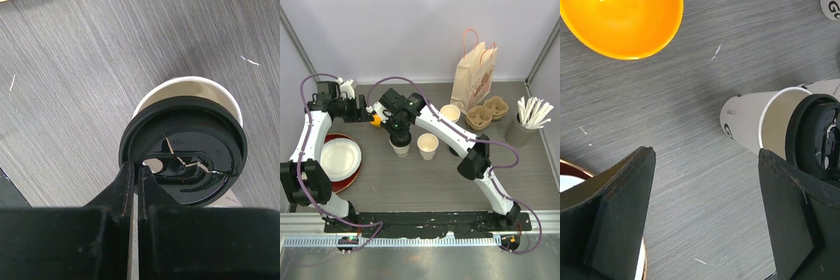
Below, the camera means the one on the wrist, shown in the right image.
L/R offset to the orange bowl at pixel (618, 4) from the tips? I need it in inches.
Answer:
left 3.6
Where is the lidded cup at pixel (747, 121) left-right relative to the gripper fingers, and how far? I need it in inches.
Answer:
right 1.7
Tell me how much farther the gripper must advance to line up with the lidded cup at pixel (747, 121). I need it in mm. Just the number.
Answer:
94
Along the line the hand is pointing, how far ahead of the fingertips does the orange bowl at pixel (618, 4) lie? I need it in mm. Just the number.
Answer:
185
